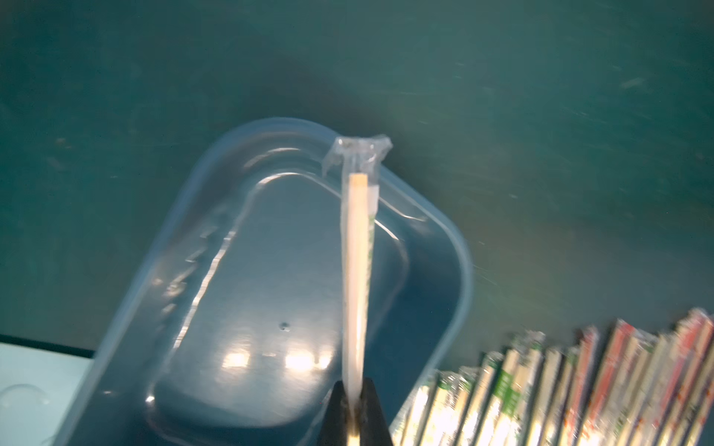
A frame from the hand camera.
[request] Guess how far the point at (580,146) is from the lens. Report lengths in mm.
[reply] 232mm
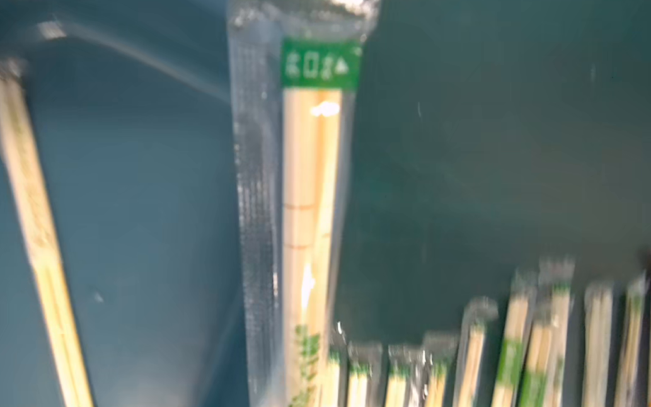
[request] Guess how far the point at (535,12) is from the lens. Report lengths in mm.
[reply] 236mm
